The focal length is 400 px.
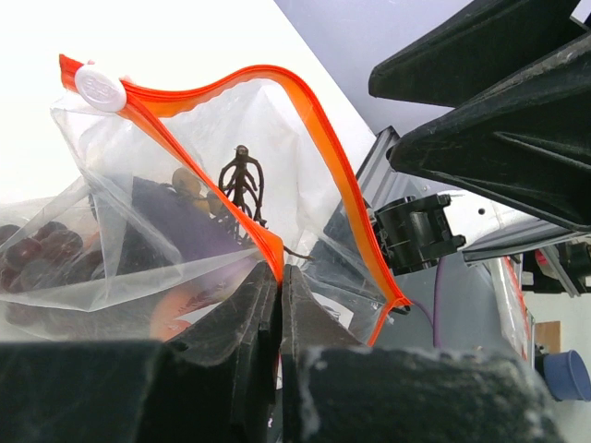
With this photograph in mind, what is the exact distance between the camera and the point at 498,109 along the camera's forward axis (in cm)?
13.6

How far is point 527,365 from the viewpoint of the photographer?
81.1 cm

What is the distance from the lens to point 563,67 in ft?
0.428

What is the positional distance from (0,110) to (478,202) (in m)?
0.453

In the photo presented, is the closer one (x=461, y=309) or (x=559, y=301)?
(x=461, y=309)

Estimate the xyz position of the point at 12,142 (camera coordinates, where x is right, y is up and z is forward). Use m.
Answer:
(-0.225, 0.063, 0.315)

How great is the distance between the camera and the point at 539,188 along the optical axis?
154mm

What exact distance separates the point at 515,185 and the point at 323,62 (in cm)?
61.4

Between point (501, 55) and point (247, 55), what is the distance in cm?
41.6

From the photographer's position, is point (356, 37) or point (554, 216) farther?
point (356, 37)

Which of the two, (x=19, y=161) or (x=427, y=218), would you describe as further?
(x=427, y=218)

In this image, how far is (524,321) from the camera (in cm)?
85.8

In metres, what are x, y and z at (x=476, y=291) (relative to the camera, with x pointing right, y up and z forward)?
(0.354, -0.136, 0.777)

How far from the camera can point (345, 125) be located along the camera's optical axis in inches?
25.64

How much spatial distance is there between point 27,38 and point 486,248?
75.5 centimetres

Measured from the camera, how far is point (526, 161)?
0.148m

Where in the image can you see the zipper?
(319, 120)

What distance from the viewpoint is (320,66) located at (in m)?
0.659
